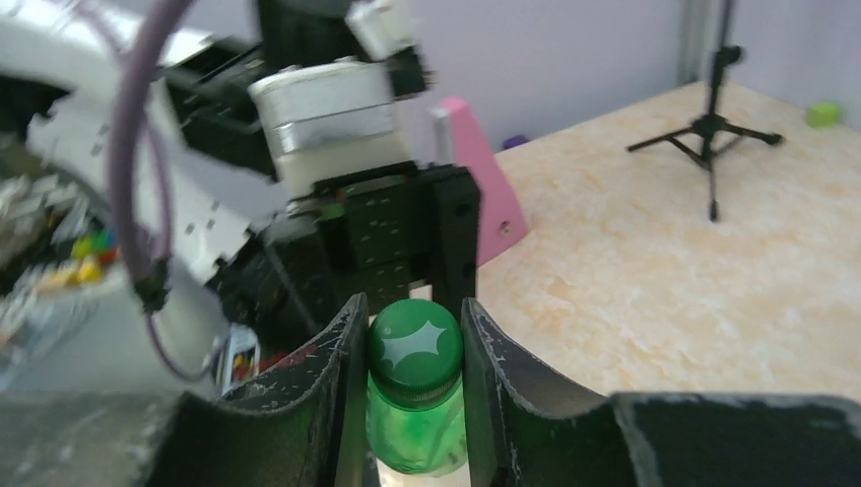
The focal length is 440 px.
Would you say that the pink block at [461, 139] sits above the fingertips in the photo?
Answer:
yes
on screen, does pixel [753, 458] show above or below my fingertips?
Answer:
below
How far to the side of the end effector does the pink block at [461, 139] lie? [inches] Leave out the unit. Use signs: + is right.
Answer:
1.5
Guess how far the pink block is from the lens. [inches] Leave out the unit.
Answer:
18.9
